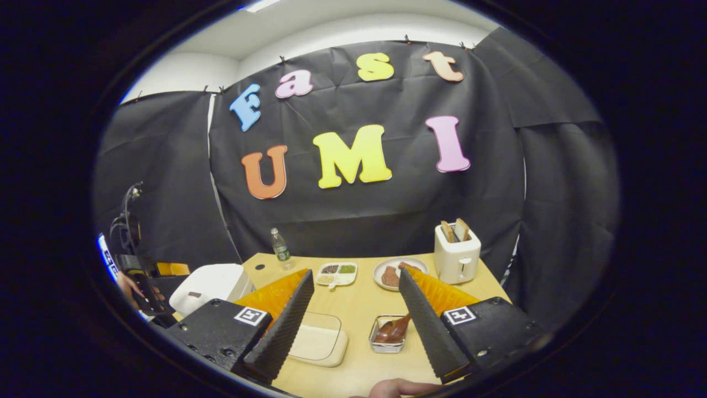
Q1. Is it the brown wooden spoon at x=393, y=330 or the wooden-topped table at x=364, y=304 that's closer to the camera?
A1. the brown wooden spoon

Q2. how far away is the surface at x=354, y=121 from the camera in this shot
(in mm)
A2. 822 mm

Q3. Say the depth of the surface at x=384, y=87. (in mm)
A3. 758 mm

